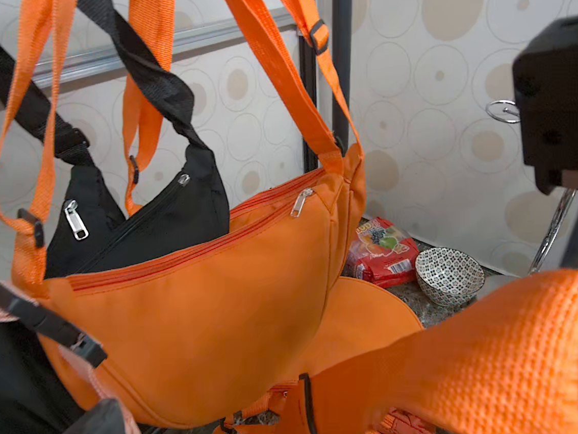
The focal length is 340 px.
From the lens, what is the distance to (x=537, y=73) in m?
0.112

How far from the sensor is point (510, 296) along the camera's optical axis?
0.078 meters

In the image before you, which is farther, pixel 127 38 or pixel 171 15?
pixel 171 15

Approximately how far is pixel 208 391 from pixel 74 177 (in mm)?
216

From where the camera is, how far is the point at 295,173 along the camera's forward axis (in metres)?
0.986

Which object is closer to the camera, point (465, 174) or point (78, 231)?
point (78, 231)

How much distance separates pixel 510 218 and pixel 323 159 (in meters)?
0.560

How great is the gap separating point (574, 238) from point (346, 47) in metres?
0.366

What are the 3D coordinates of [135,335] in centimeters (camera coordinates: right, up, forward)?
(-12.2, -8.8, 26.9)

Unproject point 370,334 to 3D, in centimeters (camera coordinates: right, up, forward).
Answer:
(11.8, -16.0, 49.7)

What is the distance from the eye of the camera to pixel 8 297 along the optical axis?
0.155 meters

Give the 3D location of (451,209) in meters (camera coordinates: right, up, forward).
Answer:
(0.369, 0.016, 0.784)

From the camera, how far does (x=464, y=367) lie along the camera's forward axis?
0.239 ft

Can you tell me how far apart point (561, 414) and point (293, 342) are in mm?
329

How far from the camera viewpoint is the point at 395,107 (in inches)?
30.43

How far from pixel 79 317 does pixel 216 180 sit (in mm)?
163

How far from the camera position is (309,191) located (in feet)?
1.120

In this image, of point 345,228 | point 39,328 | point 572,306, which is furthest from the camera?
point 345,228

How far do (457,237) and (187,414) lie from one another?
71.0cm

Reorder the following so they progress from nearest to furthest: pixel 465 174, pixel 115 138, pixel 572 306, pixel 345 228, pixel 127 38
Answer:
pixel 572 306 < pixel 127 38 < pixel 345 228 < pixel 115 138 < pixel 465 174

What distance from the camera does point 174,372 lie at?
0.287 metres

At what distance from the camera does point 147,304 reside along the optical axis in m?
0.284

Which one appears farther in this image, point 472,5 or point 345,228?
point 472,5
